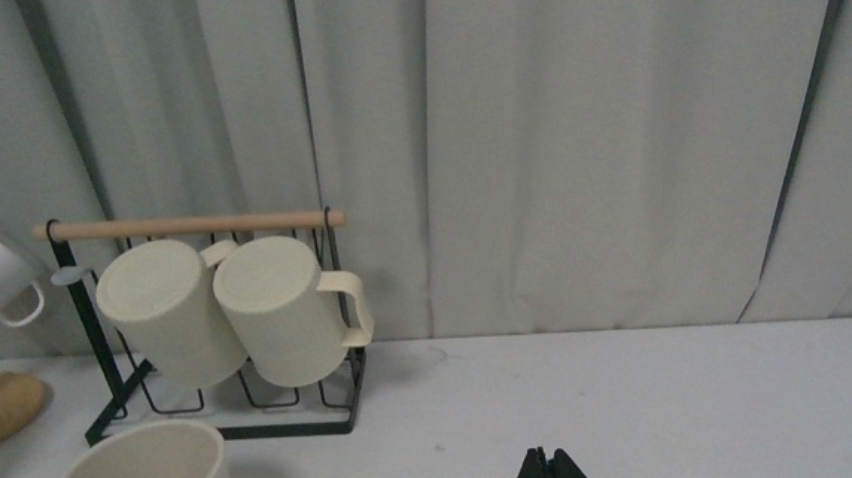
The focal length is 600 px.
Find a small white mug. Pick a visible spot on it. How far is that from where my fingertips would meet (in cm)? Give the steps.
Where the fingertips would meet: pixel (520, 460), depth ≈ 10.0 cm
Small white mug: pixel (154, 291), depth ≈ 40.7 cm
Ahead = object depth - fingertip depth = 40.7 - 10.0 = 30.7 cm
Right of the fingertips ≈ -22.9 cm
Down from the fingertips ≈ -4.8 cm
Straight-line distance = sqrt(ahead^2 + right^2 + down^2) = sqrt(30.7^2 + (-22.9)^2 + (-4.8)^2) = 38.6 cm
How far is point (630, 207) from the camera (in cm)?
54.2
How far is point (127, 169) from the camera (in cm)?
51.2
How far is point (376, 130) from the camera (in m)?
0.486
